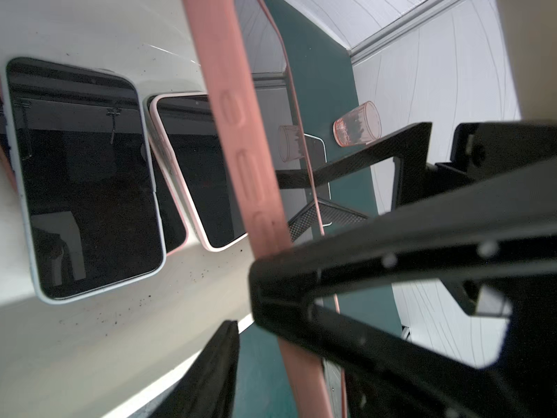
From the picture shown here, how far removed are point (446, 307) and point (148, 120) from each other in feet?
2.33

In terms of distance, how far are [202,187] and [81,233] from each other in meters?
0.09

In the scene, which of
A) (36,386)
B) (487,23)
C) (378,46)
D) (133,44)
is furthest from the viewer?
(378,46)

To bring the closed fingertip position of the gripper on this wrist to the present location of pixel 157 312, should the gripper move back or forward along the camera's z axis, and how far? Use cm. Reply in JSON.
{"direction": "forward", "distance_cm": 11.7}

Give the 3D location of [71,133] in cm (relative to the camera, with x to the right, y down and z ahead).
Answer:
(-13.5, -4.6, 16.1)

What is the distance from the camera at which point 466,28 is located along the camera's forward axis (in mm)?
462

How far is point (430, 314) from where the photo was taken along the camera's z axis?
59.5 cm

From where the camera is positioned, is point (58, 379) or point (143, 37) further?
point (143, 37)

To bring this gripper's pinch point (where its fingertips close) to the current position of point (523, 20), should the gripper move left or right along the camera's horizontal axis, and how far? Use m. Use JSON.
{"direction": "right", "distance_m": 0.058}

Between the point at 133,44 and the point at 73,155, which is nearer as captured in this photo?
the point at 73,155

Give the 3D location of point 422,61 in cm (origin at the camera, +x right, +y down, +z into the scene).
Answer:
(33.9, -32.6, 52.3)

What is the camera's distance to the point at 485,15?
44.1cm

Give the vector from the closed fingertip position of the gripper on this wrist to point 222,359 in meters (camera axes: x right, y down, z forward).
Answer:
(-0.025, 0.000, -0.014)

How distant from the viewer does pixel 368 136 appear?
44.1 centimetres

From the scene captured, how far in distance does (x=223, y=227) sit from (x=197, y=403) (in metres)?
0.18

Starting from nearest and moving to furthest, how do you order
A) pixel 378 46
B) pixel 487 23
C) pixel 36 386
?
1. pixel 36 386
2. pixel 487 23
3. pixel 378 46

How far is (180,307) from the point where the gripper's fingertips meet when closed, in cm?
16.7

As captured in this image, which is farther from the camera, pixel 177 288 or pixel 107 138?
pixel 177 288

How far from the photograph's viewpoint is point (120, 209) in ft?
0.57

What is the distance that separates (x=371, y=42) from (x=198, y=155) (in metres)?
0.58

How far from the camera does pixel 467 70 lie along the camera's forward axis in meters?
0.47

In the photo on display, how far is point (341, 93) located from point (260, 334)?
49.9 centimetres

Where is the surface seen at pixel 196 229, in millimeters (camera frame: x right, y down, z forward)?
(-76, 18, 225)

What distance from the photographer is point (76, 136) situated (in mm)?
162

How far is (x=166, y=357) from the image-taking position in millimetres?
158

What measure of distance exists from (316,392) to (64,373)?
0.611ft

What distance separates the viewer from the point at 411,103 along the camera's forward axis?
1.807 feet
